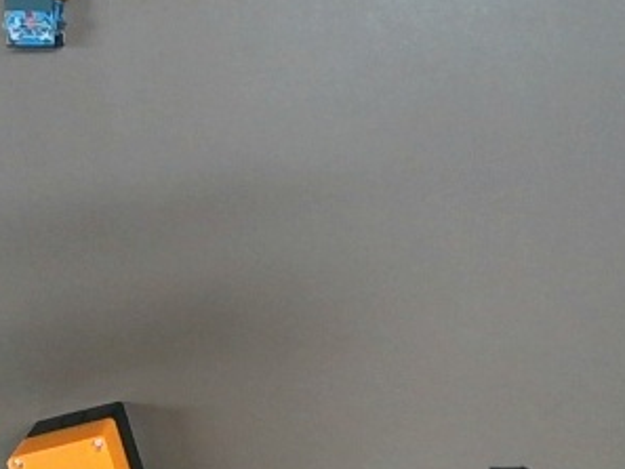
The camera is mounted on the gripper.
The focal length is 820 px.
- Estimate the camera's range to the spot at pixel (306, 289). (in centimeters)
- 61.8 centimeters
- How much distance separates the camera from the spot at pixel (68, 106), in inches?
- 23.2 inches
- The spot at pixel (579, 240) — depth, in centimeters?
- 61.2 centimeters
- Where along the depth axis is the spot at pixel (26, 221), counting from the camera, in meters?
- 0.606 meters
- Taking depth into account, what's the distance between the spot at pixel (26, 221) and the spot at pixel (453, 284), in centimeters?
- 32.3 centimeters
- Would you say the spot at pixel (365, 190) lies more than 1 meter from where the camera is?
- no
